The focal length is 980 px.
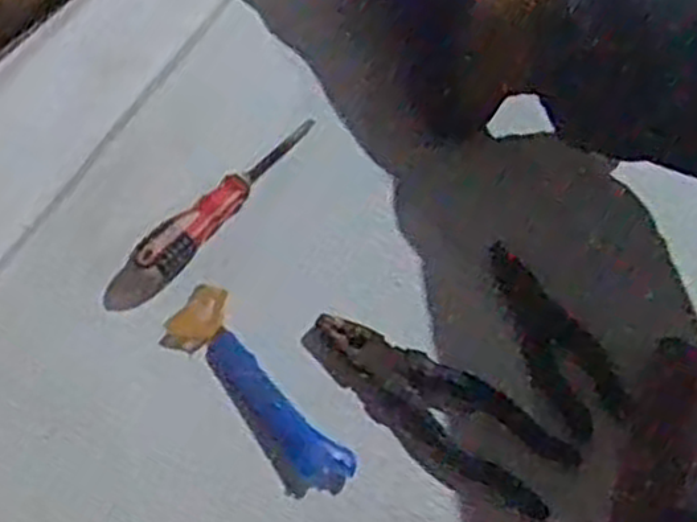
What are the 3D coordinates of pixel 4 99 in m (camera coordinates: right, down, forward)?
(-0.286, -0.134, 0.816)

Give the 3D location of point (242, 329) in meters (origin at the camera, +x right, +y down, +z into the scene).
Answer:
(-0.074, 0.048, 0.682)

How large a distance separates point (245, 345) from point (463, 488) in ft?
0.58

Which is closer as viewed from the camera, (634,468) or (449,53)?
(634,468)

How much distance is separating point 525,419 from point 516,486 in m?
0.04

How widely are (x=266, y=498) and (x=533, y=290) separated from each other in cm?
23.5

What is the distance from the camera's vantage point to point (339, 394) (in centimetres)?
65.7

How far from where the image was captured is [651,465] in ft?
2.09

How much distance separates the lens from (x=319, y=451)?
0.65 m

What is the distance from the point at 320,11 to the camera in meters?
0.79

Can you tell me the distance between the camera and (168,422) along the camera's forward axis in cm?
67.7

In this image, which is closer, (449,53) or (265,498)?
(265,498)

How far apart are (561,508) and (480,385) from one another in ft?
0.30

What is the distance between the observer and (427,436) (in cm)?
64.5

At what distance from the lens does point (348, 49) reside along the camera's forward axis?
79.1cm

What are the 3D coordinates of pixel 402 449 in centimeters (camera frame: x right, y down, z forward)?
(3.6, 12.4, 64.3)

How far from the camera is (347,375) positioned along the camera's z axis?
2.164ft

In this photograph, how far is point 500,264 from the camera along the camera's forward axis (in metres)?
0.70

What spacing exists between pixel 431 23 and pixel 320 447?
325 mm

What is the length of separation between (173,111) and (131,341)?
0.18m

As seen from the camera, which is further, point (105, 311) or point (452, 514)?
point (105, 311)
